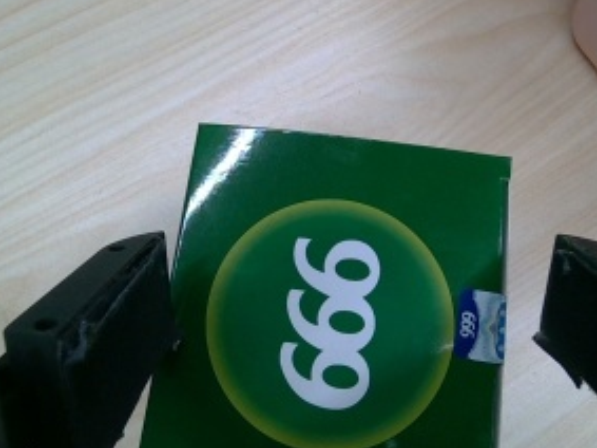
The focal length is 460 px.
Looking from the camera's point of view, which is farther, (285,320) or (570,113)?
(570,113)

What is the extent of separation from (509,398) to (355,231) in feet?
0.359

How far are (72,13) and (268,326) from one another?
190mm

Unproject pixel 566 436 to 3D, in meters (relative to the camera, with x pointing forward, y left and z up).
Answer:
(0.160, -0.098, -0.078)

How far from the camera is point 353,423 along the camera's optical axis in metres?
0.095

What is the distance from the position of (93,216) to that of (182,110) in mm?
56

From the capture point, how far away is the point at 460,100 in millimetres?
191

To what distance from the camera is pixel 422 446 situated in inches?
3.66

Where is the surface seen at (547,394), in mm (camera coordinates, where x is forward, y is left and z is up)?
(164, -93, -63)

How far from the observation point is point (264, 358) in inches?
3.49

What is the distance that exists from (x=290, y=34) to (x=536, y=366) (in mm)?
168

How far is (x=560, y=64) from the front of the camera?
193 mm

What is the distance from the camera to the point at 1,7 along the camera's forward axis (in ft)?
0.694

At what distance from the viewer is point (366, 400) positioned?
95 millimetres

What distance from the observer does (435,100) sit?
0.192 metres

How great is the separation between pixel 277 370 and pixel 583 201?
15.4cm

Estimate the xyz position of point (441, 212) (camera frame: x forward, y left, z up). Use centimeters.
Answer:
(10.3, -3.3, 0.3)

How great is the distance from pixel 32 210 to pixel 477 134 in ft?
0.606

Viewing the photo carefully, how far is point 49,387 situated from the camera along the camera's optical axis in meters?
0.063

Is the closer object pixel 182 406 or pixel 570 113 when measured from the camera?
pixel 182 406

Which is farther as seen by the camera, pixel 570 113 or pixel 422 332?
pixel 570 113
